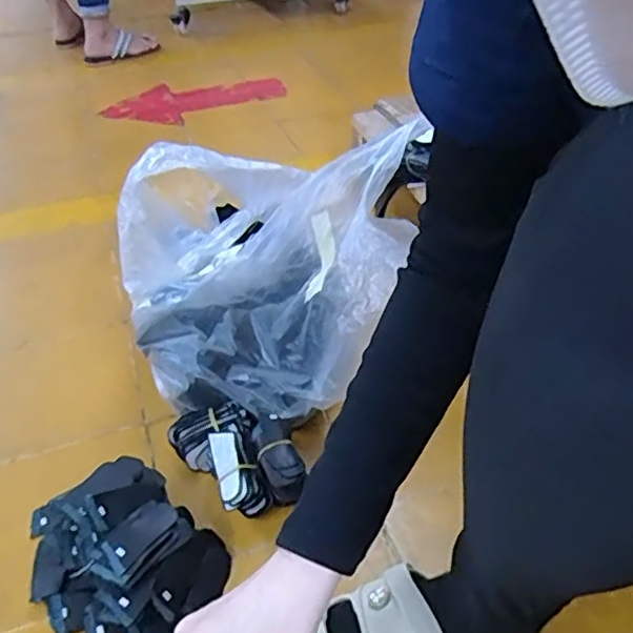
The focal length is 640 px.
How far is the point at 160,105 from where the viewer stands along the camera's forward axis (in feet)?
4.764

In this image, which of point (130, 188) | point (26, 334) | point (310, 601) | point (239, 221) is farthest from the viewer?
point (26, 334)

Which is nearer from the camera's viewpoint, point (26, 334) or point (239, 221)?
point (239, 221)

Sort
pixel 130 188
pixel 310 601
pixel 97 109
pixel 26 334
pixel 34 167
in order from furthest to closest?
pixel 97 109 > pixel 34 167 > pixel 26 334 > pixel 130 188 > pixel 310 601

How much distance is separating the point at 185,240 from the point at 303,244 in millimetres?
261

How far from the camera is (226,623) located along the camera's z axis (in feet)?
1.200

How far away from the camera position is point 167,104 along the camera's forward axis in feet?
4.776

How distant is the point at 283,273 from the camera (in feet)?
2.304

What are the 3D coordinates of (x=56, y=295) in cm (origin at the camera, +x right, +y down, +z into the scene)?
(-37.7, -3.0, 92.4)

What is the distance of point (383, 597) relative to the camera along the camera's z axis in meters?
0.488

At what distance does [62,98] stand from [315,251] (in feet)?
3.651

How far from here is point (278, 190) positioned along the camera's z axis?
0.689m

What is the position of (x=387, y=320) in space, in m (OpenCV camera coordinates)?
(0.051, 0.003, 0.454)

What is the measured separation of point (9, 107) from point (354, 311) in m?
1.222

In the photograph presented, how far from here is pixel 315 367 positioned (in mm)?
678

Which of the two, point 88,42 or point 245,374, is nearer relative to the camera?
point 245,374

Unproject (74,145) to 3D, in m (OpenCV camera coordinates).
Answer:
(-0.506, -0.357, 1.329)

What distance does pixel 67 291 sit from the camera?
0.930 metres

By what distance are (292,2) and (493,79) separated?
179.0 centimetres

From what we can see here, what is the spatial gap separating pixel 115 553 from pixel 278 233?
0.347 metres

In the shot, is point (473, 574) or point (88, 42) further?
point (88, 42)

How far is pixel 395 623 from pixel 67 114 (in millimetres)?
1349

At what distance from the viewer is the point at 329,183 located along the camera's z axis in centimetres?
67.6
